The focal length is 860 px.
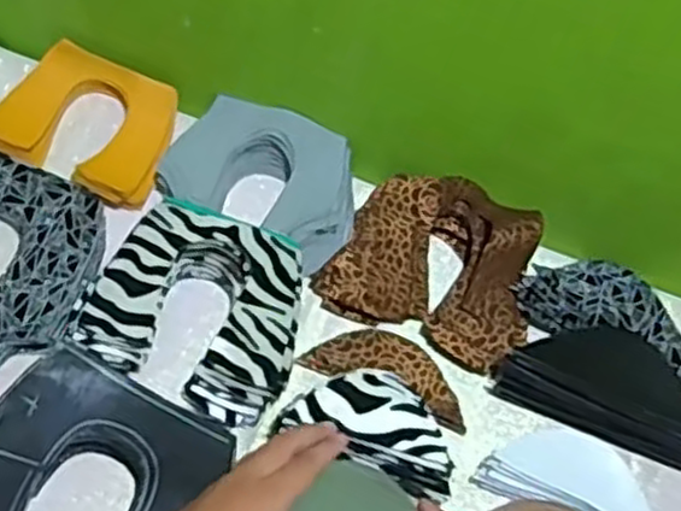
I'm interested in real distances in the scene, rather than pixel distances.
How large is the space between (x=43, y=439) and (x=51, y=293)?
114 mm

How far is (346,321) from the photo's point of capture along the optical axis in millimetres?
699

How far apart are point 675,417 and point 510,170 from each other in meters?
0.215

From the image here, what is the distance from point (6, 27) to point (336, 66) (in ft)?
1.109

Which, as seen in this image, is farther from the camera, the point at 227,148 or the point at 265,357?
the point at 227,148

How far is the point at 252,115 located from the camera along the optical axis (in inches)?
28.62

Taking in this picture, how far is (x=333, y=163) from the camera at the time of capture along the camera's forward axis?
72.7cm

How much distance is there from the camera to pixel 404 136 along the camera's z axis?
0.718m

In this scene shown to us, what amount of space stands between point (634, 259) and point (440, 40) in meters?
0.250

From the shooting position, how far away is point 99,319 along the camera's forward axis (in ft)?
2.020

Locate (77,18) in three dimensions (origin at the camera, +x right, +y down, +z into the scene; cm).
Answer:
(-23.4, -21.1, 74.0)

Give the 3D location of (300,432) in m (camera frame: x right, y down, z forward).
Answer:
(-0.028, 0.113, 0.562)

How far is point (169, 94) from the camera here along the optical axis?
753mm

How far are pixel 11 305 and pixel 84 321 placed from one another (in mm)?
66

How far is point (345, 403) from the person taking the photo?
589 mm

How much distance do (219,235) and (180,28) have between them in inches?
7.05

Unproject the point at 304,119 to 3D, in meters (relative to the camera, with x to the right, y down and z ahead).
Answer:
(-0.033, -0.115, 0.726)

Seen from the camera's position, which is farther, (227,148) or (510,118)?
(227,148)

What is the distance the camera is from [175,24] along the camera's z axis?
2.290ft

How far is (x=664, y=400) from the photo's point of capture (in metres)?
0.638
